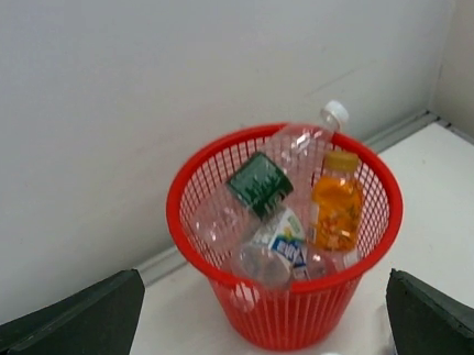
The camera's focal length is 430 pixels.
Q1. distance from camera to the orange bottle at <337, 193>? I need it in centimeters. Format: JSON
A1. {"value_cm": 50.8}

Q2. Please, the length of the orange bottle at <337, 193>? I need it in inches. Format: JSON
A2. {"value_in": 4.8}

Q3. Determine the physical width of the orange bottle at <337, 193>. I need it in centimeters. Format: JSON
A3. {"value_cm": 5.9}

